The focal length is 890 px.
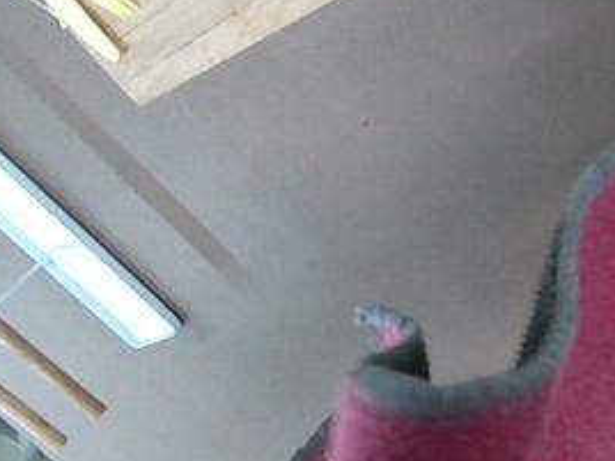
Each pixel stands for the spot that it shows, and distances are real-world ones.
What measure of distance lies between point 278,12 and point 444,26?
94 mm

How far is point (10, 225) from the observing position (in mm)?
875

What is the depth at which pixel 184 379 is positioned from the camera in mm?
932

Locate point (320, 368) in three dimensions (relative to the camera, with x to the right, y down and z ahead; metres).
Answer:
(0.013, 0.113, 0.745)

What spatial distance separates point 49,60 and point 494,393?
1.905 feet

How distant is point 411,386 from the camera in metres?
0.13

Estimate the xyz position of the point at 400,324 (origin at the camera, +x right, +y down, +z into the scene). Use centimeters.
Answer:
(2.4, 2.3, 22.2)

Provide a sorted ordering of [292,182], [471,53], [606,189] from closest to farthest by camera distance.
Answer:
[606,189], [471,53], [292,182]

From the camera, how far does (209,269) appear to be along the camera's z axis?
2.410ft

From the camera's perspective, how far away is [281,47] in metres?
0.50

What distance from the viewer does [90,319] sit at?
0.96 m

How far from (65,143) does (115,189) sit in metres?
0.05

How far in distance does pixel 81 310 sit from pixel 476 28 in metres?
0.65

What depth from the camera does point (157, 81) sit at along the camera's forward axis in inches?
22.64

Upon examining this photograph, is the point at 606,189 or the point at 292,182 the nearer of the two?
the point at 606,189

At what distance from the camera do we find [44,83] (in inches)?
26.76

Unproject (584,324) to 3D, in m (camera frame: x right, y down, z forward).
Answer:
(0.062, 0.021, 0.195)

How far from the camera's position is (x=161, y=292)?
0.82 metres

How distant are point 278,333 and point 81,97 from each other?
239 mm

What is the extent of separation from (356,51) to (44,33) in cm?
26.5

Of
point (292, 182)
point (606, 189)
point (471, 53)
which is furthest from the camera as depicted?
point (292, 182)

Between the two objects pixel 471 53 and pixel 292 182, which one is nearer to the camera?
pixel 471 53
